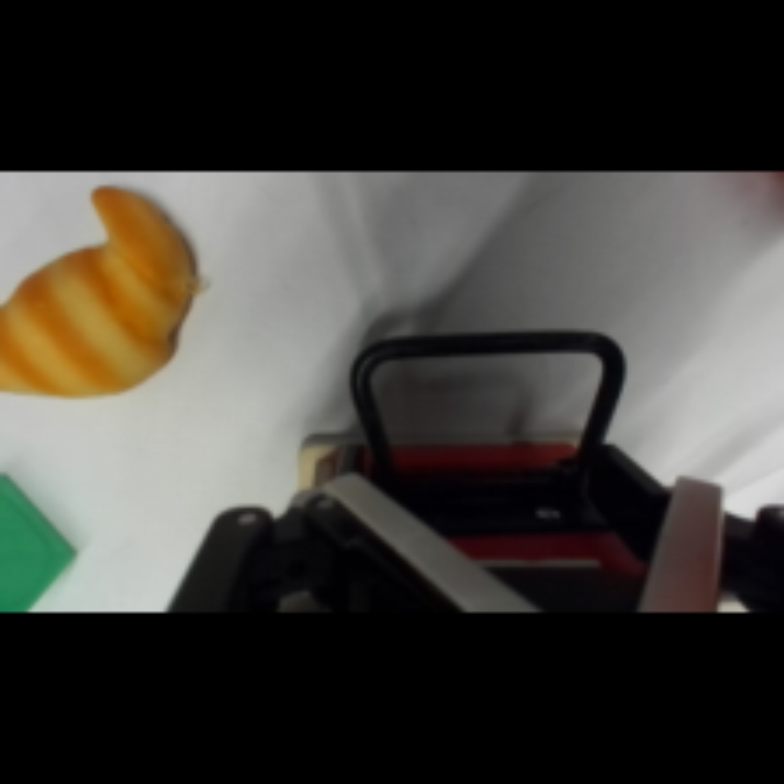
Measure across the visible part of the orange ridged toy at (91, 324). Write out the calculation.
Physical span ≈ 9.0 cm
Endpoints: (35, 394), (174, 223)
Span in pixels = √((174 - 35)² + (394 - 223)²) = 220 px
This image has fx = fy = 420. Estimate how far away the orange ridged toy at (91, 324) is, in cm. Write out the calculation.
Distance from the camera = focal length · physical span / span in pixels = 420 · 9.0 / 220 = 17.2 cm
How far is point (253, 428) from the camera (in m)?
0.21
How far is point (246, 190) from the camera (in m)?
0.17
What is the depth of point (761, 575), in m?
0.10
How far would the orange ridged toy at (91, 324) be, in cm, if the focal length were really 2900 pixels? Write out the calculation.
Distance from the camera = focal length · physical span / span in pixels = 2900 · 9.0 / 220 = 118.6 cm
